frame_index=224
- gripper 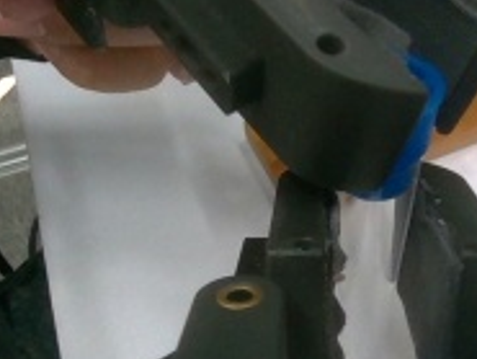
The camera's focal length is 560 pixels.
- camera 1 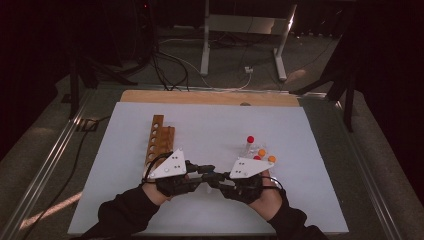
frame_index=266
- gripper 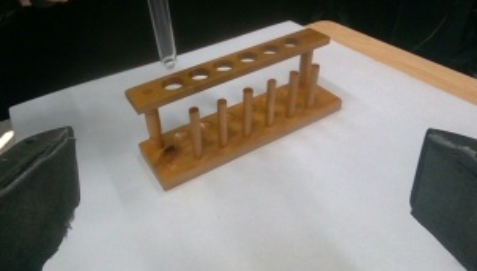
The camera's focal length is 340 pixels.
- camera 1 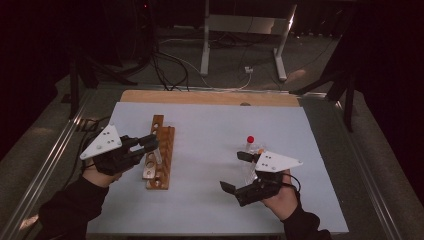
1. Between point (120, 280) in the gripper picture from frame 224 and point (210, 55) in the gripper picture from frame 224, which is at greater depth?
Looks like point (120, 280) in the gripper picture from frame 224.
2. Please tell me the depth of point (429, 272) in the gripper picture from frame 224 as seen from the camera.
79 millimeters.
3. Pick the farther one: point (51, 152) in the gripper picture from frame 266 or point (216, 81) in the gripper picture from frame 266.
Point (216, 81) in the gripper picture from frame 266 is further.
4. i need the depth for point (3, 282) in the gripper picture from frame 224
The depth is 367 millimeters.
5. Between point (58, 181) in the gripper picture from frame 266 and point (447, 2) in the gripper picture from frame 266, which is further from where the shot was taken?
Point (447, 2) in the gripper picture from frame 266 lies farther out.
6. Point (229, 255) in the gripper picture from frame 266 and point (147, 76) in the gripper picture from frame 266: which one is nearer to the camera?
Point (229, 255) in the gripper picture from frame 266, by the look of it.
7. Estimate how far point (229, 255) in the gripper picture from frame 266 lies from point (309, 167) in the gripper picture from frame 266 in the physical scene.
Roughly 128 millimeters in a straight line.
